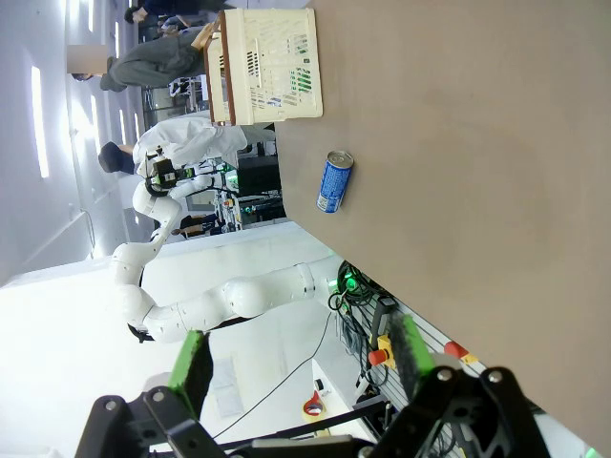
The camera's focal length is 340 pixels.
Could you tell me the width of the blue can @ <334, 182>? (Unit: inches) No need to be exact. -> 2 in
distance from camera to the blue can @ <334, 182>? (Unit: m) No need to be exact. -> 0.66 m
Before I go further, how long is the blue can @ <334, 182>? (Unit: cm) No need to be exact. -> 14 cm
